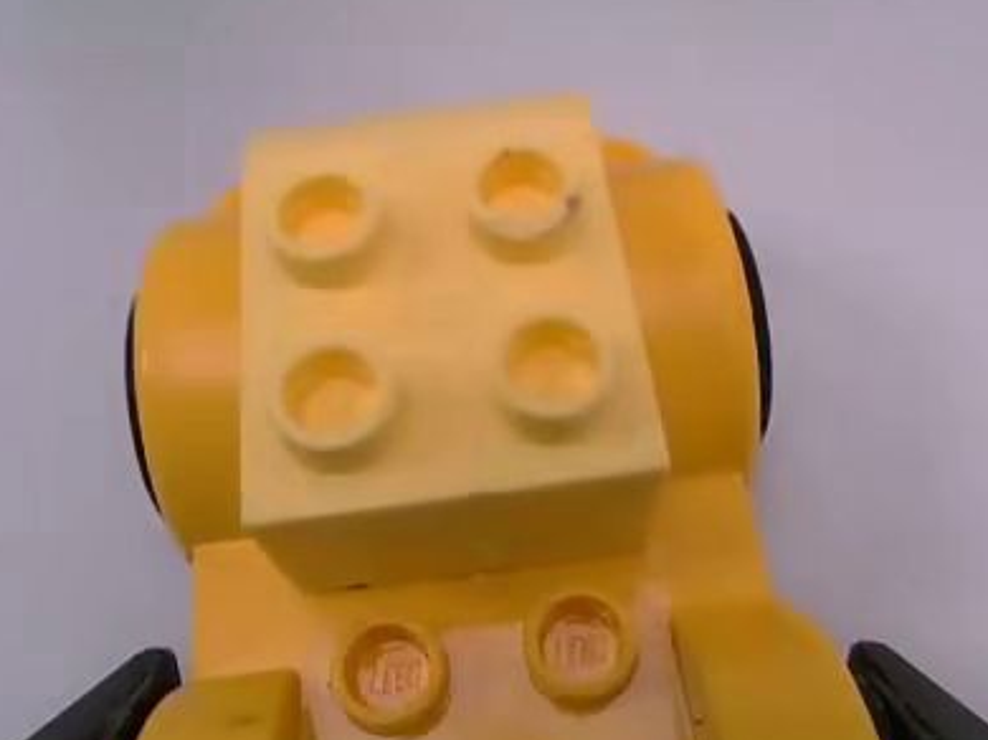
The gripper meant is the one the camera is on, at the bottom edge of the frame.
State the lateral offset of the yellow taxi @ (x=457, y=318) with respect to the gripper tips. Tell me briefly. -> For the yellow taxi @ (x=457, y=318): 5 mm left.
